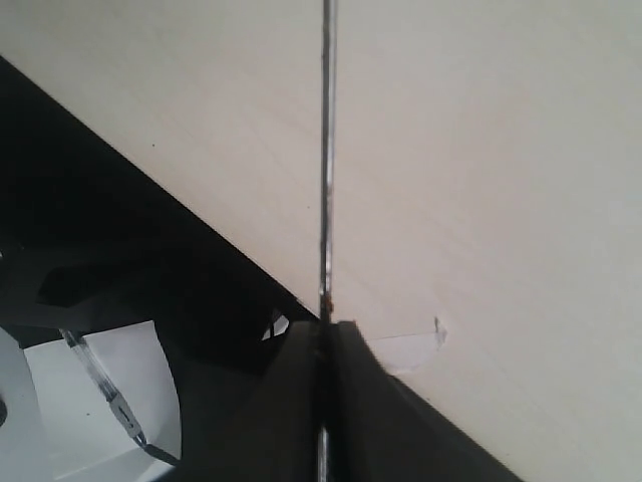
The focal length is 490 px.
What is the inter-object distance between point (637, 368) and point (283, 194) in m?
0.175

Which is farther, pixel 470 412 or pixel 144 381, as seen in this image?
pixel 144 381

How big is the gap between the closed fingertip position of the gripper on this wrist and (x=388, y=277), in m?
0.123

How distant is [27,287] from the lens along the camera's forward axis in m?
0.303

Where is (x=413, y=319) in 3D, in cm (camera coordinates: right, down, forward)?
(4.6, 4.8, 24.2)

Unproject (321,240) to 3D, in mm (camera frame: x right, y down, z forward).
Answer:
(1, 9, 244)

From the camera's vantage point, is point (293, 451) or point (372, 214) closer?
point (293, 451)

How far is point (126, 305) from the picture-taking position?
0.392m

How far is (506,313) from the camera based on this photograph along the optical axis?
22.6 centimetres

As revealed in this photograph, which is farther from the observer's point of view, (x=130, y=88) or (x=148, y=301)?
(x=148, y=301)

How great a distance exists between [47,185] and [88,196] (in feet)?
0.091

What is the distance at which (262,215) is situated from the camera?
0.250 meters

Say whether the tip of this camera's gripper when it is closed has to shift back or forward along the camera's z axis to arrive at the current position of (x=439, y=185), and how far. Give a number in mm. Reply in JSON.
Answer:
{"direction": "forward", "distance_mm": 97}

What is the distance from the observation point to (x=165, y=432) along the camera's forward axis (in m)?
0.427

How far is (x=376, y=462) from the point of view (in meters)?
0.064

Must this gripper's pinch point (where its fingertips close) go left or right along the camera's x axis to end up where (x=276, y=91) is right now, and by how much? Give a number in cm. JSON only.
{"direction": "left", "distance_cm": 2.1}

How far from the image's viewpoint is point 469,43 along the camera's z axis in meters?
0.196

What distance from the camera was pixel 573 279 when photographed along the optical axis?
21.2 centimetres

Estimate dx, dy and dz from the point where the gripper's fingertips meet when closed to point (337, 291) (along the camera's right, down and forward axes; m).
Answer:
(0.008, 0.002, 0.130)

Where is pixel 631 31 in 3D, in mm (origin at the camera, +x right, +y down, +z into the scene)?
(112, -68, 178)

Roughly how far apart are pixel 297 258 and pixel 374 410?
17.4 cm

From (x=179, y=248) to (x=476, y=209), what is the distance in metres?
0.158

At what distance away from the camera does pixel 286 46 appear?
0.717 feet

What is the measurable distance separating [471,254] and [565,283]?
0.040 metres

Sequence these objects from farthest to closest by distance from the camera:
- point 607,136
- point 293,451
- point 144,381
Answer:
point 144,381
point 607,136
point 293,451

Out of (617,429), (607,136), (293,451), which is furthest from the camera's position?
(617,429)

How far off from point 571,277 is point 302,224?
0.122m
